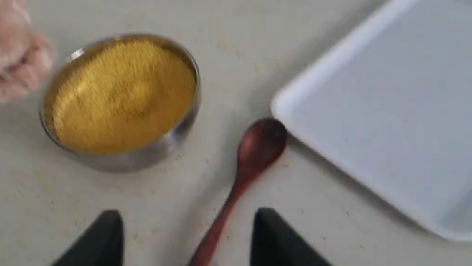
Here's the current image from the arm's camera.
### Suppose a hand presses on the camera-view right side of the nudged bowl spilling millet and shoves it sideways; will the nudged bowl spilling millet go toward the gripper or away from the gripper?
away from the gripper

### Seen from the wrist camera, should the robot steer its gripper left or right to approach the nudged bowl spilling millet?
left

